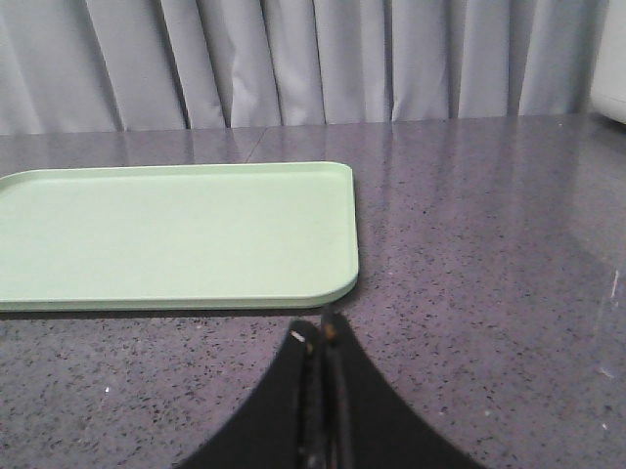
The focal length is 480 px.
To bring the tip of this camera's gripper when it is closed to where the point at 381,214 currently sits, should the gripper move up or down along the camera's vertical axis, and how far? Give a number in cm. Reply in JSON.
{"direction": "up", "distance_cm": 3.9}

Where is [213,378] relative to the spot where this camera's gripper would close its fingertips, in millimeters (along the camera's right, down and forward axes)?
(-51, 46, 126)

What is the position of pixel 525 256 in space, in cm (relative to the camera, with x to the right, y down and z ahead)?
(15.1, 2.3, 33.8)

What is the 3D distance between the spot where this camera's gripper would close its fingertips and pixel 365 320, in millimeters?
167

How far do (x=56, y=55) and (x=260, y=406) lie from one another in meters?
0.806

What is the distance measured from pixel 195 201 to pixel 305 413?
40.3 centimetres

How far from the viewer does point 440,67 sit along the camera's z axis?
708 millimetres

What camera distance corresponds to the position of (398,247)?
35.9 centimetres

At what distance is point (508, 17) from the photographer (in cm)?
67.1

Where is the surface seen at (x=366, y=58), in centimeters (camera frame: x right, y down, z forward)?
(8.3, -24.3, 71.2)

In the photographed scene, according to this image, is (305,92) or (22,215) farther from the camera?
(305,92)

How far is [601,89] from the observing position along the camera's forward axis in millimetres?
618

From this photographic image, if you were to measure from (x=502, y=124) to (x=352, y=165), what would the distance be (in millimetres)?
274

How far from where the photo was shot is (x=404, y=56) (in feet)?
2.293

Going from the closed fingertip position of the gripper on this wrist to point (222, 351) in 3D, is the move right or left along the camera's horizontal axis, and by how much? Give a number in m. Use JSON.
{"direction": "left", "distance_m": 0.050}

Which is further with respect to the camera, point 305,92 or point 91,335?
point 305,92

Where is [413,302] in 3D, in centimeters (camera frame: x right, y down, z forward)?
(6.3, 4.8, 29.4)

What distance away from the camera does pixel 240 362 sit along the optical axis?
25.3cm

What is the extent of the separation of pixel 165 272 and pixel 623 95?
55.8 cm

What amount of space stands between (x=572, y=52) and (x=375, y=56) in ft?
0.914

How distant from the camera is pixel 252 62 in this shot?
0.726m

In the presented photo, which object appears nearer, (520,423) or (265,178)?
(520,423)

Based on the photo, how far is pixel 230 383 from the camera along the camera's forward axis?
0.239 meters

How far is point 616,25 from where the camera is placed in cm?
58.1

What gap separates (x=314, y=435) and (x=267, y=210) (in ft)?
1.201

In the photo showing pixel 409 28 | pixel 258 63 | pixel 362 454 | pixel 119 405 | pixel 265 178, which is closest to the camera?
pixel 362 454

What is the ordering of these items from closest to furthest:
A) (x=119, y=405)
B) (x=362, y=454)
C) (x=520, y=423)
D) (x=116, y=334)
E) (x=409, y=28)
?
(x=362, y=454) → (x=520, y=423) → (x=119, y=405) → (x=116, y=334) → (x=409, y=28)
